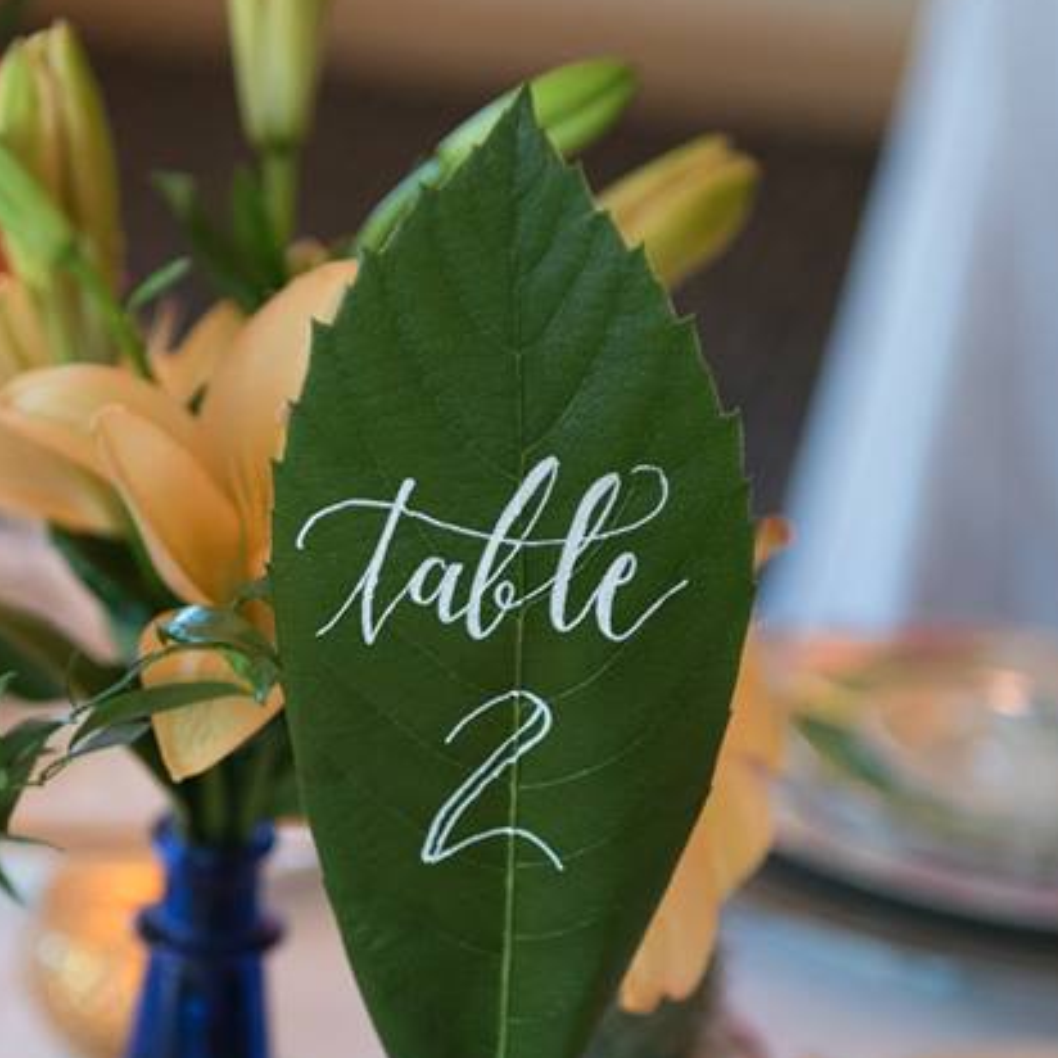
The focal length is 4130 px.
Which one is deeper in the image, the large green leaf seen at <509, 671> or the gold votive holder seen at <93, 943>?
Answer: Probably the gold votive holder.
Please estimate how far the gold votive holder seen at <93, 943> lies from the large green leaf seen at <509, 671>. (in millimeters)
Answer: 415 mm or so.
